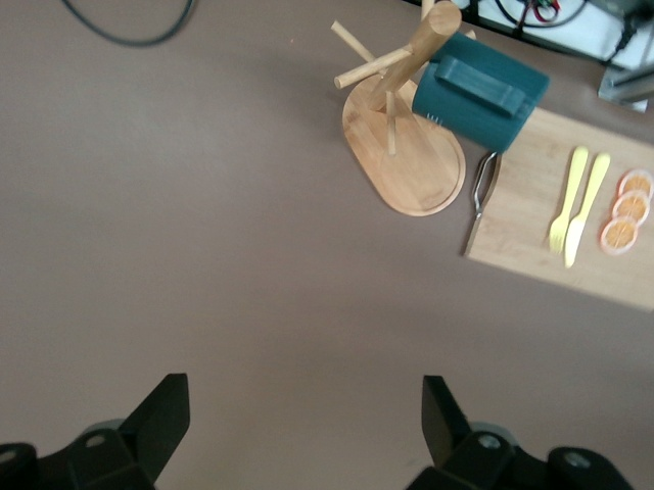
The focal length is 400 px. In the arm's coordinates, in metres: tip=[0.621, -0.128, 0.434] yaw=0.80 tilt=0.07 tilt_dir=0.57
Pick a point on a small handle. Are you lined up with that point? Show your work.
Small handle: at (466, 79)
Going straight down, the gripper lands at: (303, 260)
Gap right in the image ≈ 0.136 m
Gap up in the image ≈ 0.181 m
Image right, in the arm's axes = (cos(yaw), sin(yaw)) = (cos(0.80), sin(0.80)) = (0.697, 0.717)
Image up, in the arm's axes = (-sin(yaw), cos(yaw)) = (-0.717, 0.697)
Move = gap right * image right + gap up * image up = 0.136 * (0.697, 0.717) + 0.181 * (-0.717, 0.697) = (-0.035, 0.224) m
New position = tip + move = (0.621, -0.128) + (-0.035, 0.224) = (0.586, 0.096) m
Length of the move = sqrt((-0.035)^2 + 0.224^2) = 0.227 m
Lined up (within 0.02 m)? 0.227 >= 0.02, so no
